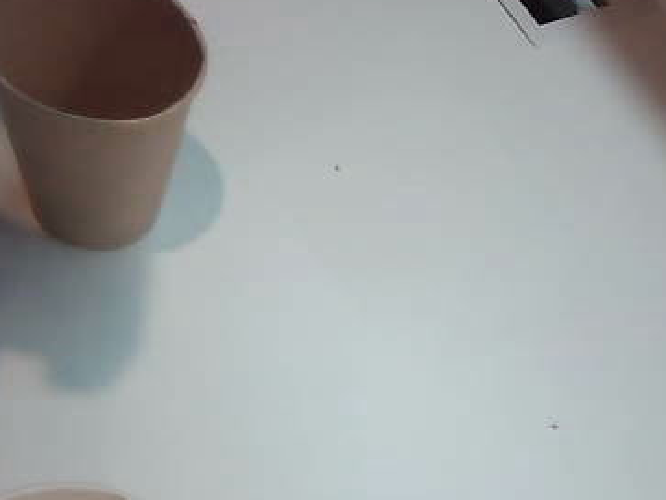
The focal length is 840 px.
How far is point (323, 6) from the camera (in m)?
0.464
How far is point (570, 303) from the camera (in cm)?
42.7
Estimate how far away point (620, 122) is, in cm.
50.1
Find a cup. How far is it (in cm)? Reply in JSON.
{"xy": [91, 56], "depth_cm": 32.6}
